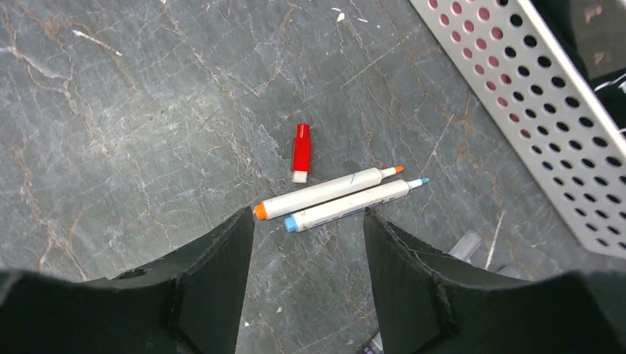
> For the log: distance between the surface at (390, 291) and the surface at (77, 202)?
around 20.8 centimetres
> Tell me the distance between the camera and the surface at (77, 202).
around 20.7 centimetres
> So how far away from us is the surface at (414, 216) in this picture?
around 24.3 centimetres
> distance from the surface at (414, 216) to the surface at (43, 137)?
around 26.1 centimetres
